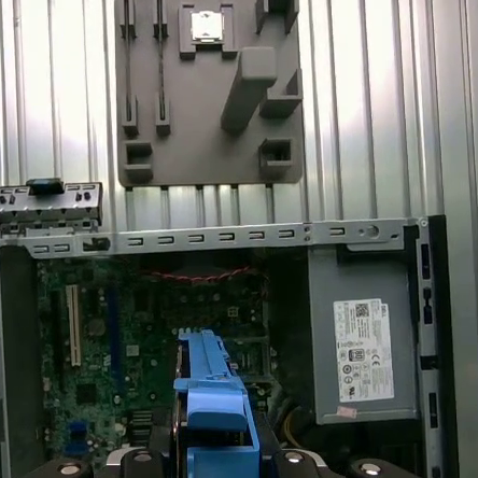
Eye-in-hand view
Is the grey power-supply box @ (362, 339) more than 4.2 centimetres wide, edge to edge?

yes

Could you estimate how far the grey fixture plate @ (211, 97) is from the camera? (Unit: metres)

around 0.476 metres

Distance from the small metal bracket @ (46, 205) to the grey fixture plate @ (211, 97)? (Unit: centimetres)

around 23.8 centimetres

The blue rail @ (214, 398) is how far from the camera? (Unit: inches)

around 5.0 inches

